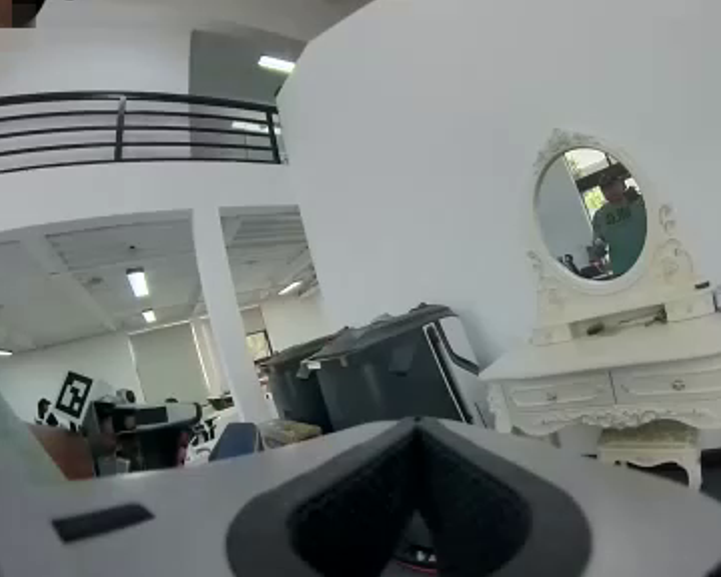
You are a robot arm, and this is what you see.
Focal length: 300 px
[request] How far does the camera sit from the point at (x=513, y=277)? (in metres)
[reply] 1.33 m.
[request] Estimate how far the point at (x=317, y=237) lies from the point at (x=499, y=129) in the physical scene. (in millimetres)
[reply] 1905 mm.
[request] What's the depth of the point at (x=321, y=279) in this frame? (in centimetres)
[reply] 286 cm.
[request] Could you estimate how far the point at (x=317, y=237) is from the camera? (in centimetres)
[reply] 280 cm.
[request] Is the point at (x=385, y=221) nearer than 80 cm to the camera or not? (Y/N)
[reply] N.
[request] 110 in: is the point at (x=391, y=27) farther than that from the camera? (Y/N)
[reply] N.
